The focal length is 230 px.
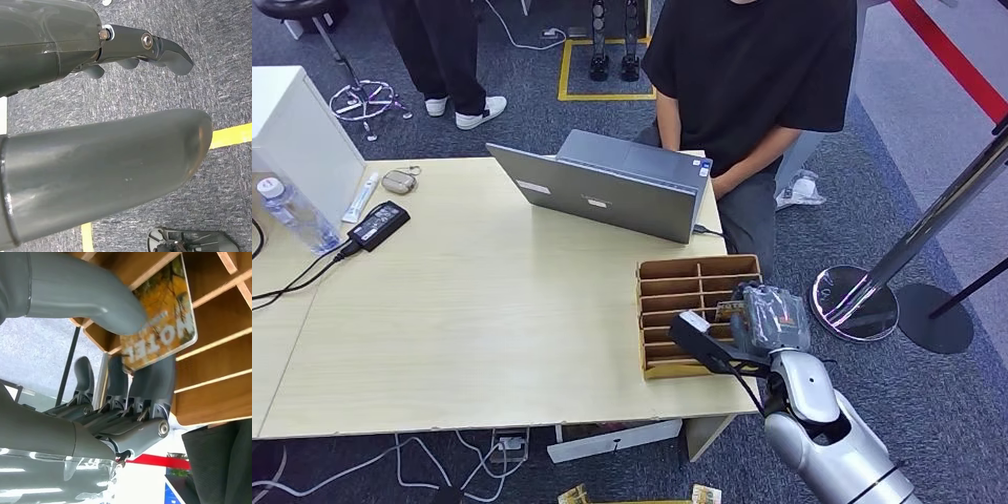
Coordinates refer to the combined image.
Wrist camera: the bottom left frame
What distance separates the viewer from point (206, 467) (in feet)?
2.002

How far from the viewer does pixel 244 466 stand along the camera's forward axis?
562 mm

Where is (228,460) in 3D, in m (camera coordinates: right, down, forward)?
(0.277, 0.222, 0.594)

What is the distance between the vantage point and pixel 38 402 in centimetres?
305.2

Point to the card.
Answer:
(163, 314)

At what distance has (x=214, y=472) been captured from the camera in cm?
59.8

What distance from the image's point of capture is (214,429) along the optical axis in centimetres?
63.3

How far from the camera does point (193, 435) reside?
65.2 cm

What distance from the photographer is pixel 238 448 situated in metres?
0.584

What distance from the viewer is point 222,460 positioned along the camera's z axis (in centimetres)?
59.7

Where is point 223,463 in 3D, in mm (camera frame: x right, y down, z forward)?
(265, 230, 593)
